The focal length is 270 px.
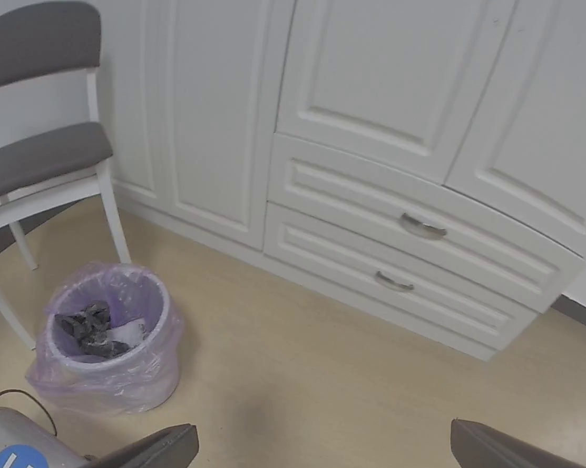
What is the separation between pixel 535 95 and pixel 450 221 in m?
0.313

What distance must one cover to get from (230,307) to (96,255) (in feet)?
1.817

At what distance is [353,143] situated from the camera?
580mm

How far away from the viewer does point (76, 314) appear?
395mm

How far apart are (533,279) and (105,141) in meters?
1.026

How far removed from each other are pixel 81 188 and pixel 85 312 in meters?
0.263

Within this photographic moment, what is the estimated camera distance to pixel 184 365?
0.588 metres

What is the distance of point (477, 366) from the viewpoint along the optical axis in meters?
0.664

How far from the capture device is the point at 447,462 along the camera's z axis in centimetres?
42.3

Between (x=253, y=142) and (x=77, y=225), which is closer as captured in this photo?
(x=253, y=142)

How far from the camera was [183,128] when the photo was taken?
0.761 metres

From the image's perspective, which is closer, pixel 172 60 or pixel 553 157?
pixel 553 157

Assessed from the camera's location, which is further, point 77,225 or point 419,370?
point 77,225

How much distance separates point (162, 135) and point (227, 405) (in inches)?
30.79

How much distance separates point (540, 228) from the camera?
0.457 meters

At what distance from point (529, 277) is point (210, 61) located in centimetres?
93.0

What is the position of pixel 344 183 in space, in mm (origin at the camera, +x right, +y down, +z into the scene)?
(118, -117, 630)

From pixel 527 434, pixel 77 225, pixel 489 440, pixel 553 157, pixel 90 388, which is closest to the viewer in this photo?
pixel 489 440

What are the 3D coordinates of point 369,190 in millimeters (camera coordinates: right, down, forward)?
(171, -102, 610)

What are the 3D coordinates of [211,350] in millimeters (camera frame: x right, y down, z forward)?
(-209, 284, 630)

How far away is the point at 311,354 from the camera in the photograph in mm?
656

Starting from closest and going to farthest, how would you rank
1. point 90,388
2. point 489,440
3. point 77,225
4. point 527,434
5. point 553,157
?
1. point 489,440
2. point 90,388
3. point 553,157
4. point 527,434
5. point 77,225

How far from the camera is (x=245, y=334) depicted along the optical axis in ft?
2.250
